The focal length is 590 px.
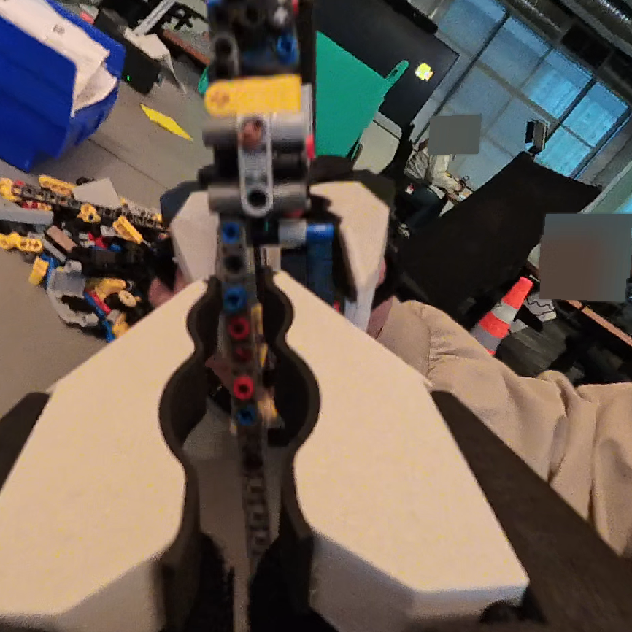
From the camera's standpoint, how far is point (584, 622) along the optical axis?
2.58 inches

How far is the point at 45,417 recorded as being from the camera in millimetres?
85

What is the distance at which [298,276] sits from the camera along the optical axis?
17.6 cm

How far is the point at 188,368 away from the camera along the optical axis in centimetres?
9.8

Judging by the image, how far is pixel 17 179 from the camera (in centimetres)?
45.4

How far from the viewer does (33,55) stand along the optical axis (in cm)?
42.4

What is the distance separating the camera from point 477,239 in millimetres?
1429
